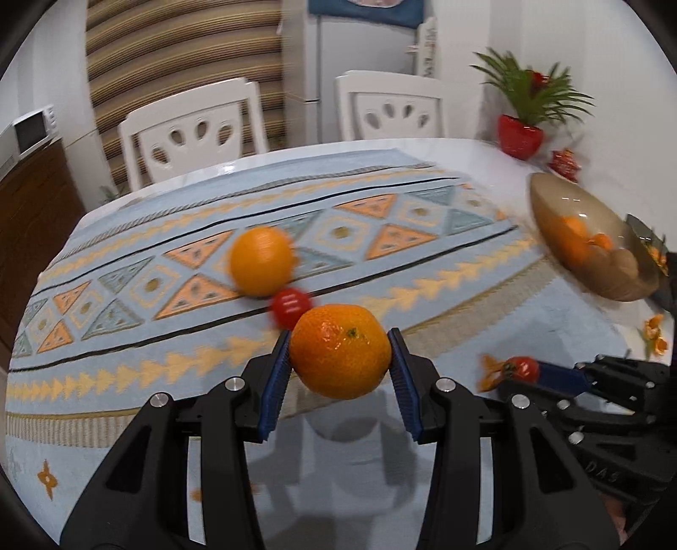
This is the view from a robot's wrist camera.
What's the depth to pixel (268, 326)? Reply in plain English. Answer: 189 millimeters.
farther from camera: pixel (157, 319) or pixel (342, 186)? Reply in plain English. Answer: That's pixel (342, 186).
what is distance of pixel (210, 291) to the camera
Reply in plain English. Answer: It's roughly 209 millimeters from the lens.
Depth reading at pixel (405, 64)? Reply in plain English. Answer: Around 906 millimeters.
